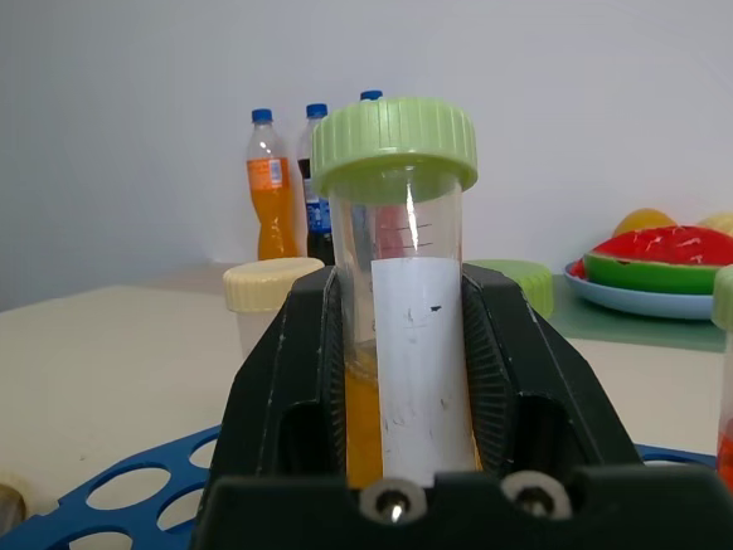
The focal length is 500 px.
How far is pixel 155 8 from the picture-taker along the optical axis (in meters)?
0.833

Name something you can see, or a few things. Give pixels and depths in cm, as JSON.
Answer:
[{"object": "green-capped yellow tube", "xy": [398, 278], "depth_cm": 8.6}]

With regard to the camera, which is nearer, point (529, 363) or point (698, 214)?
point (529, 363)

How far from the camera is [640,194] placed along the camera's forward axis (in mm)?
556

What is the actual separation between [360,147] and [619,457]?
6.0 cm

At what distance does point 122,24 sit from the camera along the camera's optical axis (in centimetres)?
87.9

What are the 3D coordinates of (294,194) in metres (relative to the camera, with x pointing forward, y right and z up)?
(0.769, -0.111, 0.125)

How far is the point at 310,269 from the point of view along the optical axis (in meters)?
0.152

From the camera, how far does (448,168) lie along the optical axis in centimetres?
8.8

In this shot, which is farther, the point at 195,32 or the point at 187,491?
the point at 195,32

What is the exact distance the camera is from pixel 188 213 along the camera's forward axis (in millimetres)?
916

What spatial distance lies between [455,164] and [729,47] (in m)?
0.561

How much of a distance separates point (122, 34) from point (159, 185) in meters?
0.274

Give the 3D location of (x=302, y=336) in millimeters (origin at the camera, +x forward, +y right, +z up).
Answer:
(76, -10, -9)

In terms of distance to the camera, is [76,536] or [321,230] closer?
[76,536]

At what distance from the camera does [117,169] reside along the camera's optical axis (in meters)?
0.983

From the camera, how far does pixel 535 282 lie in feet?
0.339

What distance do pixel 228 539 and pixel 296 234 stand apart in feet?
2.455
